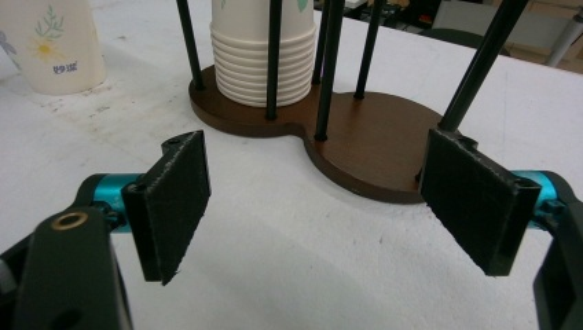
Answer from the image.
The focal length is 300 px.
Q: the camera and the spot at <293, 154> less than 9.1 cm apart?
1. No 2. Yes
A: 1
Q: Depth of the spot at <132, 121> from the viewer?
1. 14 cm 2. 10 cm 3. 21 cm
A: 3
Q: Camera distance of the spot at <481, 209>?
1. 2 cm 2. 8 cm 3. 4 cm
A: 2
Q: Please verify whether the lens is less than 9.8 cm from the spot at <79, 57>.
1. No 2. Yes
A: 1
